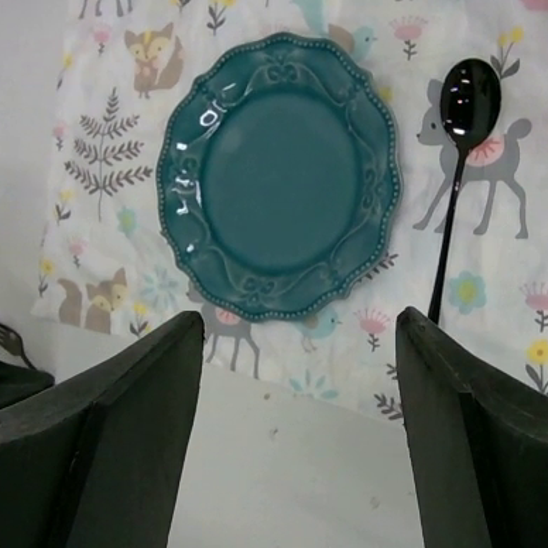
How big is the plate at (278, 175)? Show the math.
True span ≈ 20.2 cm
Edges: (269, 36), (287, 318)
Span in pixels = √((287 − 269)² + (318 − 36)²) = 283 px
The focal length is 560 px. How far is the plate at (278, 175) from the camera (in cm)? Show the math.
Distance from the camera = focal length × true span / span in pixels = 560 × 20.2 / 283 = 40.0 cm
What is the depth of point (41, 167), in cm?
54.2
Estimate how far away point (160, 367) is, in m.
0.107
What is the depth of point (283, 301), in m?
0.395
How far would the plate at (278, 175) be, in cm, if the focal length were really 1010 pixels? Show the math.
Distance from the camera = focal length × true span / span in pixels = 1010 × 20.2 / 283 = 72.1 cm
